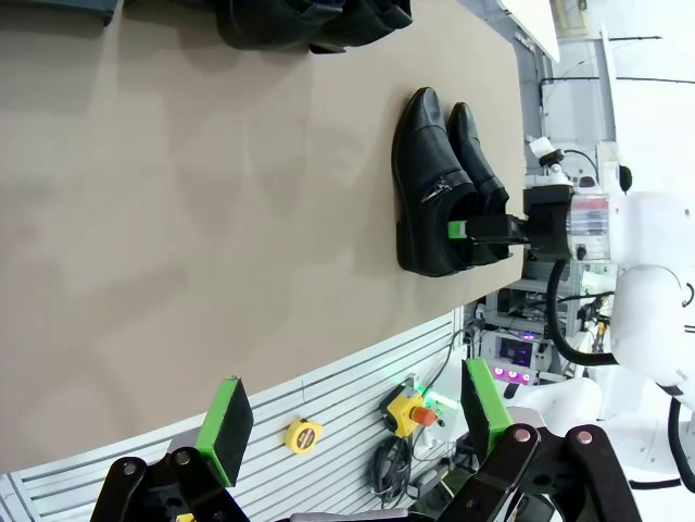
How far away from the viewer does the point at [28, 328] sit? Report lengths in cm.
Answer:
Somewhere near 24 cm.
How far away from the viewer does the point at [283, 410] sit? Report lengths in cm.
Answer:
Somewhere near 62 cm.
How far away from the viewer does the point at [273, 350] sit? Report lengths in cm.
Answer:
Somewhere near 42 cm.
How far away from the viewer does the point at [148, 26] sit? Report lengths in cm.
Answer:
Somewhere near 27 cm.
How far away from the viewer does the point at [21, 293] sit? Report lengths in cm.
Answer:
Somewhere near 23 cm.
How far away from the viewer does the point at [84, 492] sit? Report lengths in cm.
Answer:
Somewhere near 38 cm.
